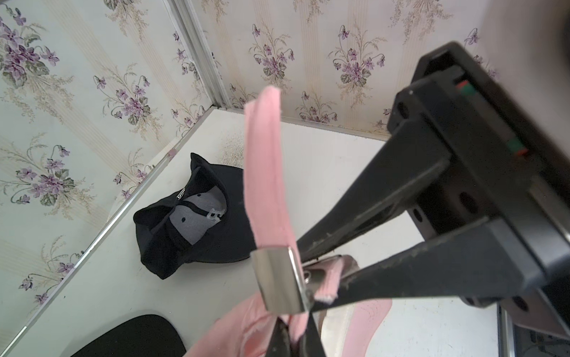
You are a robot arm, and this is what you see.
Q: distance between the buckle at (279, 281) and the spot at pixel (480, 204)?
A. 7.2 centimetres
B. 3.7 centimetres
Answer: A.
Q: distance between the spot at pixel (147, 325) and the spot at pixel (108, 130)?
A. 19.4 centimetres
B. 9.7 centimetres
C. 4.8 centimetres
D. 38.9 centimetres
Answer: D.
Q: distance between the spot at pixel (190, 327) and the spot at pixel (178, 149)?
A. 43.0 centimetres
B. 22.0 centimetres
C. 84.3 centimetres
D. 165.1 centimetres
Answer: A.
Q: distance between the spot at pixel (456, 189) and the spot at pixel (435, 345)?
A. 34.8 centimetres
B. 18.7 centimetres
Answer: A.
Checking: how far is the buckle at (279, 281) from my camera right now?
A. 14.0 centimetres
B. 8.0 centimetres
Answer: B.
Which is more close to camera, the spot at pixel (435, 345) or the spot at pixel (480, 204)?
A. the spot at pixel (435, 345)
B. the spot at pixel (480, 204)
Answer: B.
